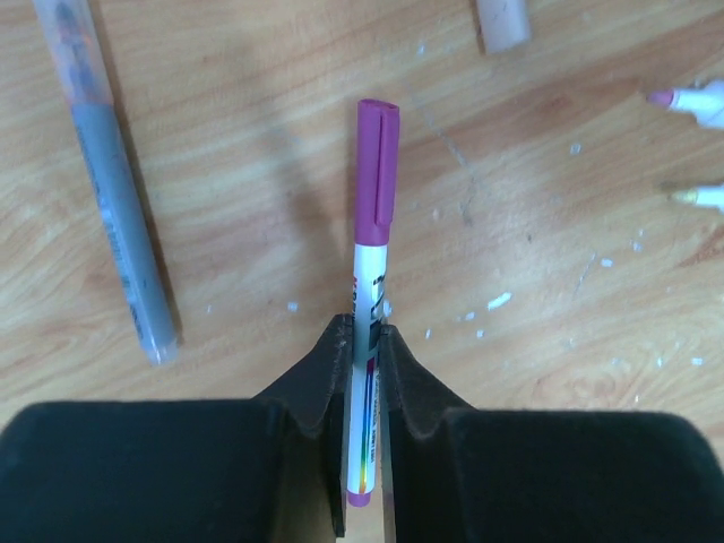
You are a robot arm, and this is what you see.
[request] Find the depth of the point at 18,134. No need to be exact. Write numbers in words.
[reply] thirteen centimetres
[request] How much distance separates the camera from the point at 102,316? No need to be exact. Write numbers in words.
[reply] fifteen centimetres
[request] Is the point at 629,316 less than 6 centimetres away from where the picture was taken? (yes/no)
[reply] no
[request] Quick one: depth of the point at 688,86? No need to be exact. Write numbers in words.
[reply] thirteen centimetres
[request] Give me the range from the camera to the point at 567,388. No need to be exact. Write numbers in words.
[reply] sixteen centimetres
